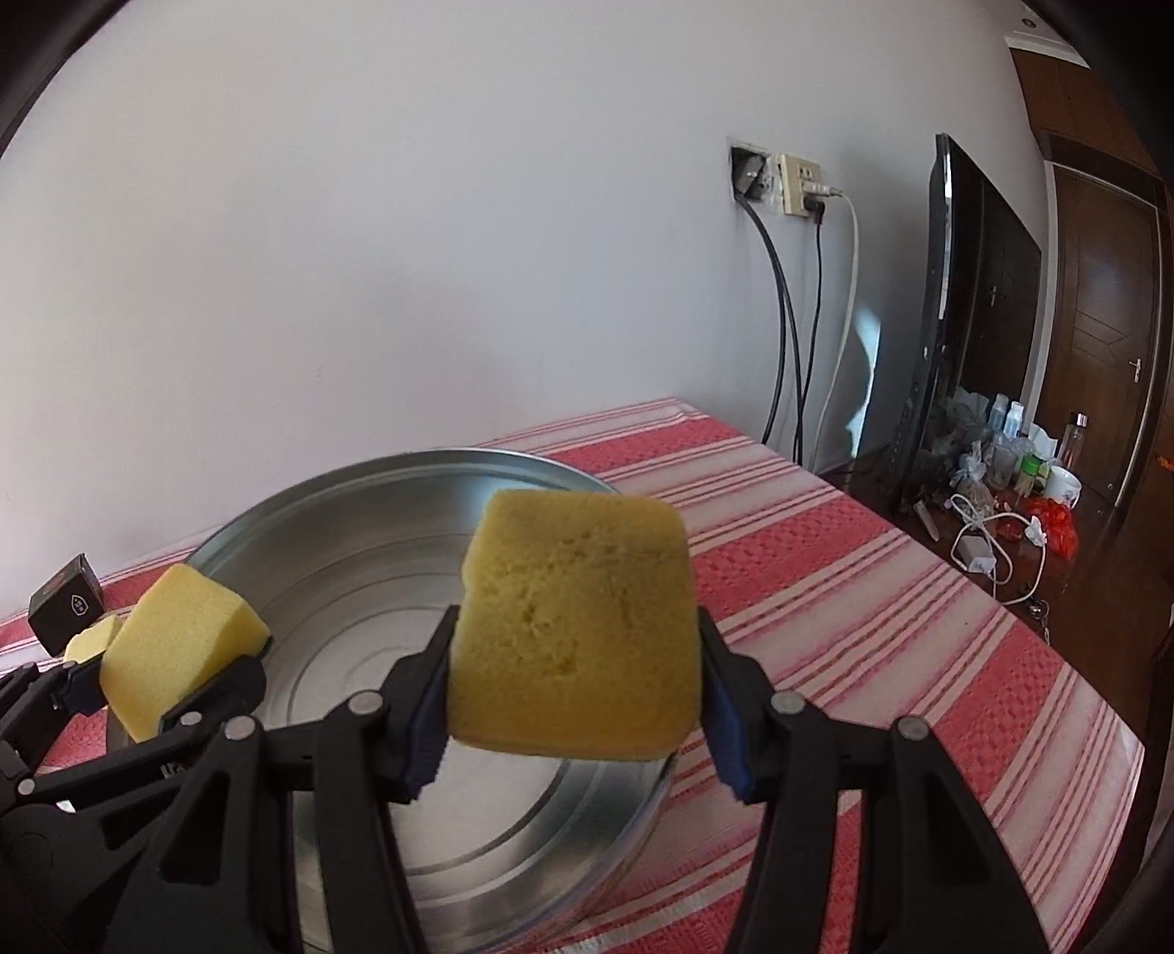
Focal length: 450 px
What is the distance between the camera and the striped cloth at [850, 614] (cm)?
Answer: 20.7 cm
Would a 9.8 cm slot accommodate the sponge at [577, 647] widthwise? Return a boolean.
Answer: true
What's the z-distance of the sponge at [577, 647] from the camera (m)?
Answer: 0.091 m
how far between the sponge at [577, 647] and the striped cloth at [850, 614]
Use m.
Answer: 0.192 m
